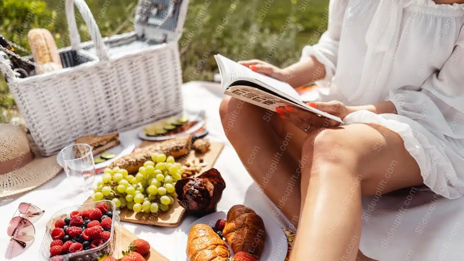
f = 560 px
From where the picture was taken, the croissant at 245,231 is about 1.028 metres away.
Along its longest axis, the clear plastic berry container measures 0.141 metres.
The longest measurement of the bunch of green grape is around 0.189 metres.
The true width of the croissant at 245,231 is 0.075 metres.
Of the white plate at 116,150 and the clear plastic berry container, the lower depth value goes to the clear plastic berry container.
